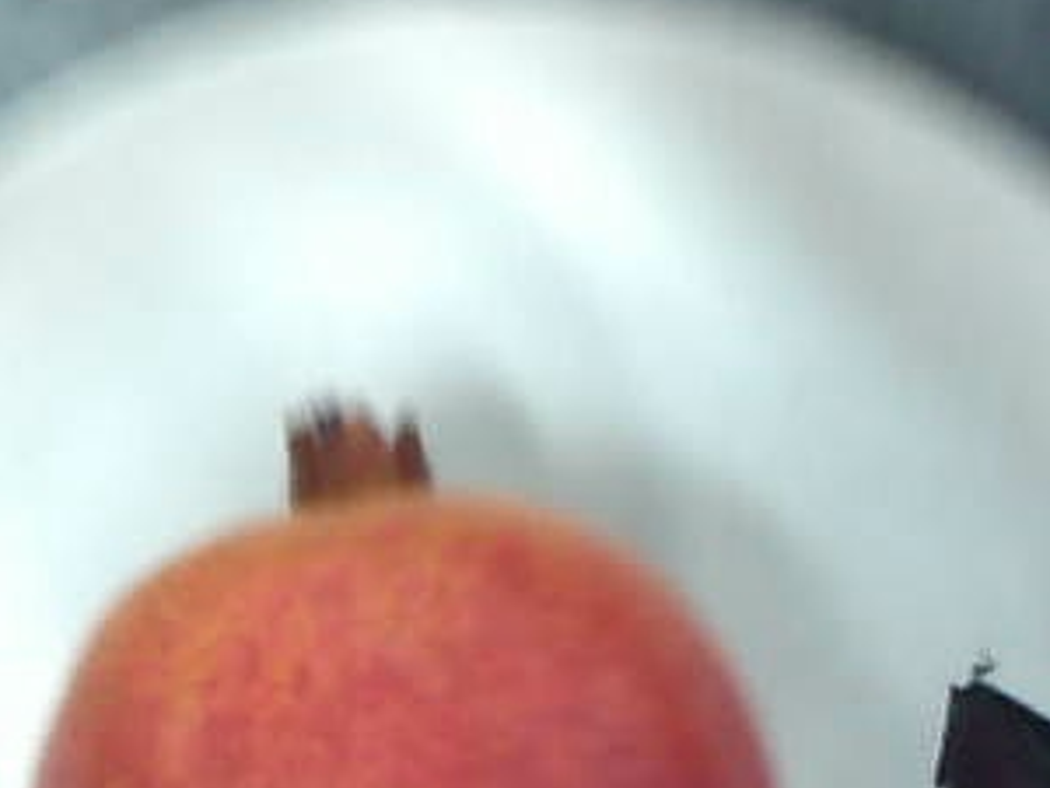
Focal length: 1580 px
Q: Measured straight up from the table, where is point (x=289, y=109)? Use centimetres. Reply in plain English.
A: Measured up from the table, point (x=289, y=109) is at 2.0 cm.
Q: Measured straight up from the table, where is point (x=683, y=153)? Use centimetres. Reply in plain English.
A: Measured up from the table, point (x=683, y=153) is at 1.7 cm.
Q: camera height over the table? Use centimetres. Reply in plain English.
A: The camera is 20.4 cm above the table.
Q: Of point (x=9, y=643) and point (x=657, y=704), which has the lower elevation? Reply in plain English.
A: The one that's lower is point (x=9, y=643).
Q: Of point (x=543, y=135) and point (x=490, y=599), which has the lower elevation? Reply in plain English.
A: The one that's lower is point (x=543, y=135).
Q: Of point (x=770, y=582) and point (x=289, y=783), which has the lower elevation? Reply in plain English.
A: The one that's lower is point (x=770, y=582).
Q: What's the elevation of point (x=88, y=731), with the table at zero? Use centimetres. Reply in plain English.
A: Measured up from the table, point (x=88, y=731) is at 6.0 cm.
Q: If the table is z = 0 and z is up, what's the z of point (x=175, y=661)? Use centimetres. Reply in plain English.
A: Relative to the table, the height of point (x=175, y=661) is 6.3 cm.
